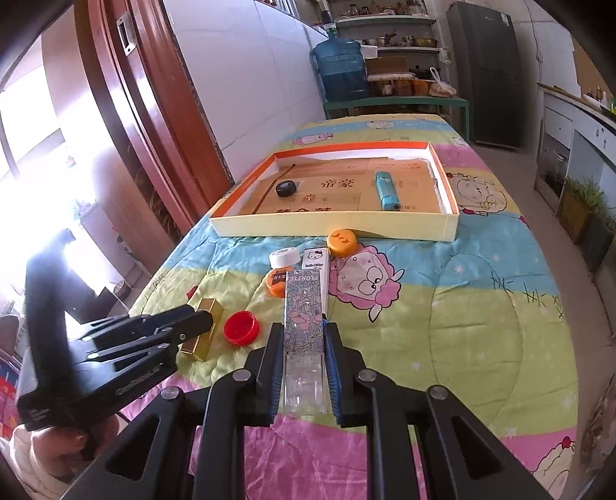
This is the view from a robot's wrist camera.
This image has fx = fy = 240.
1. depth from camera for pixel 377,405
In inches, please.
about 2.4 inches
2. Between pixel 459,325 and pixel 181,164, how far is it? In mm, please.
about 467 millimetres
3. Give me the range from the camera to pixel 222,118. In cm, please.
about 41.1 centimetres
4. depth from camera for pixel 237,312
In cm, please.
about 20.1 centimetres
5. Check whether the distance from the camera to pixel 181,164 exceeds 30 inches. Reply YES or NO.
NO
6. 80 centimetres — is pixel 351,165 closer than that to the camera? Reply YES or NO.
YES
